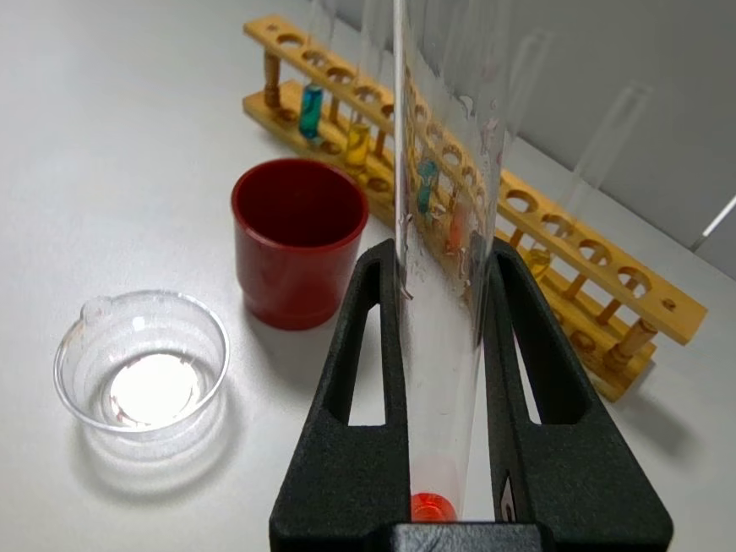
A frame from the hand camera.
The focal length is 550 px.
camera range to the surface at (107, 190) = 43.2cm
viewer distance to the surface at (226, 90) = 54.7cm
depth to the surface at (176, 194) = 44.3cm
distance camera to the surface at (562, 303) = 41.6cm
the surface at (639, 149) range from camera = 50.1cm
line length the surface at (226, 90) to the surface at (35, 119) = 16.8cm
camera-nearest of the surface at (35, 119) and the surface at (15, 374) = The surface at (15, 374)
